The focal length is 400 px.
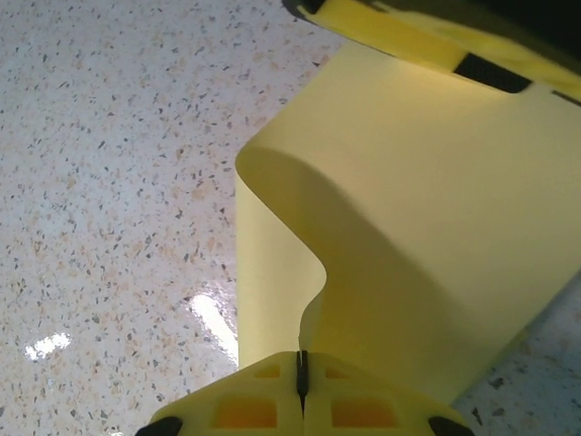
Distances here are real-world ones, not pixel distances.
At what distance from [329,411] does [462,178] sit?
77 millimetres

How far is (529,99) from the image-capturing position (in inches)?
4.23

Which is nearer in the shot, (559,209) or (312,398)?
(312,398)

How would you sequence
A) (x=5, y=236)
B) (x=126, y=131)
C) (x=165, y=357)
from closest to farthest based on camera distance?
(x=165, y=357) → (x=126, y=131) → (x=5, y=236)

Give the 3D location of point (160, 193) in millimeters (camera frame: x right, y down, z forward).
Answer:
(-53, -10, 161)

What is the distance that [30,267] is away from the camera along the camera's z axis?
0.190m

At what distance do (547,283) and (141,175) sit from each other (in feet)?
0.490

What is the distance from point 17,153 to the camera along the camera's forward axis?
209 millimetres

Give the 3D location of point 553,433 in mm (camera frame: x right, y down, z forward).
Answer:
(64, 53, 93)

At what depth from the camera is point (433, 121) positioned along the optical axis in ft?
0.386

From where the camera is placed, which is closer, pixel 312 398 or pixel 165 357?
pixel 312 398

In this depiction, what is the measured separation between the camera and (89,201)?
179mm

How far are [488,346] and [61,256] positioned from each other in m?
0.177

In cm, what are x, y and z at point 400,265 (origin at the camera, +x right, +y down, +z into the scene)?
(3.3, 1.4, 11.6)

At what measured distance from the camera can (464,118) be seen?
0.114m

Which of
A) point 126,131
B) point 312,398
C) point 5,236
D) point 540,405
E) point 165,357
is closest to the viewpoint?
point 312,398

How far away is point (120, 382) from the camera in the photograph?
0.155 meters

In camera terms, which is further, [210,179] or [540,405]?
[210,179]

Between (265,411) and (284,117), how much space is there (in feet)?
0.330

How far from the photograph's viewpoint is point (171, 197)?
158mm

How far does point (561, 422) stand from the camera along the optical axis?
0.306 feet

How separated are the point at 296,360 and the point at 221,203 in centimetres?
7.8

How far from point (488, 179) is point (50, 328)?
0.187 m
